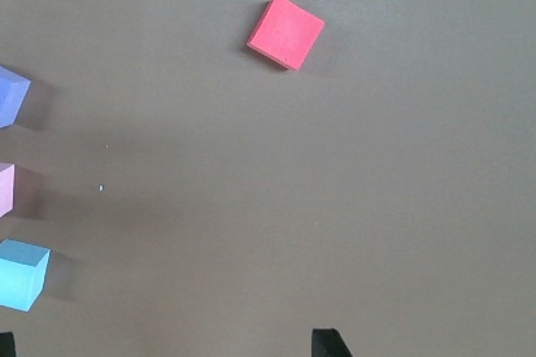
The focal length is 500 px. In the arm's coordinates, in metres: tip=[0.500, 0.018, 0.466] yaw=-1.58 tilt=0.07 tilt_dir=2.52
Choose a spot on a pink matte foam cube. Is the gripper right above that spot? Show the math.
Pink matte foam cube: pixel (286, 34)
Where the gripper would land: (200, 139)
Offset right in the image ≈ 0.096 m
Offset up in the image ≈ 0.122 m
Image right, in the arm's axes = (cos(yaw), sin(yaw)) = (cos(-1.58), sin(-1.58)) = (-0.009, -1.000)
Image up, in the arm's axes = (-sin(yaw), cos(yaw)) = (1.000, -0.009)
Move = offset right × image right + offset up × image up = 0.096 × (-0.009, -1.000) + 0.122 × (1.000, -0.009) = (0.121, -0.097) m
New position = tip + move = (0.500, 0.018) + (0.121, -0.097) = (0.621, -0.079) m
Length of the move = √(0.121² + (-0.097)²) = 0.155 m
Lined up (within 0.02 m)? 0.155 ≥ 0.02, so no
